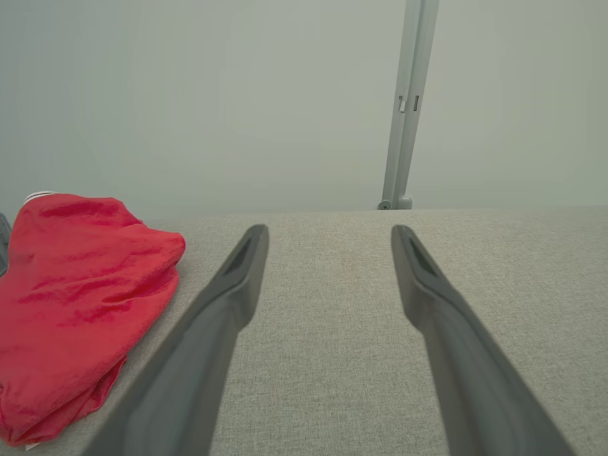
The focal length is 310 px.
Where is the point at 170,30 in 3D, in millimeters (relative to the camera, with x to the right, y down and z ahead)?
(-260, -384, 592)

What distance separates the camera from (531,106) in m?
0.699

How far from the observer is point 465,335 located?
0.065m

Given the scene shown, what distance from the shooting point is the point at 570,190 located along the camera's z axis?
82.2 centimetres

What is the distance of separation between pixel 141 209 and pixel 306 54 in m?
0.537

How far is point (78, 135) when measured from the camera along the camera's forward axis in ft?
2.253

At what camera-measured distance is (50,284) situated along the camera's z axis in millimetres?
285

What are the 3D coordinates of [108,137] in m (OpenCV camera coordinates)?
(-0.432, -0.202, 0.692)

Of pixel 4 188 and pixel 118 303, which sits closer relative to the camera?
pixel 118 303

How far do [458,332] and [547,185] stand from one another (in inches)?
39.27

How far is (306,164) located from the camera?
0.745 metres

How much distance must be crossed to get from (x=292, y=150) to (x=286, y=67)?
17.7 cm

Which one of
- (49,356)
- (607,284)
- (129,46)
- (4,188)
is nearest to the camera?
(49,356)

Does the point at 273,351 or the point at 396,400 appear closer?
the point at 396,400

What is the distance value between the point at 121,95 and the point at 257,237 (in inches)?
28.34

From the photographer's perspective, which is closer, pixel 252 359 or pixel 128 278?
pixel 252 359

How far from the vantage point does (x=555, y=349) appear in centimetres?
26.0

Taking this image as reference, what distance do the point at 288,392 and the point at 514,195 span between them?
86.6 cm

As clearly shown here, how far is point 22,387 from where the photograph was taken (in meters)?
0.194

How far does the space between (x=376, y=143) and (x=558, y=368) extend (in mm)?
579

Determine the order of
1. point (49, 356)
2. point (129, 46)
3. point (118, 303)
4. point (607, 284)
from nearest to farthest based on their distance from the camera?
point (49, 356), point (118, 303), point (607, 284), point (129, 46)

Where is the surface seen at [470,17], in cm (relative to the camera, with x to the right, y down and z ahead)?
(34.8, -44.2, 60.4)

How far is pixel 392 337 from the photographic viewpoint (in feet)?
0.907
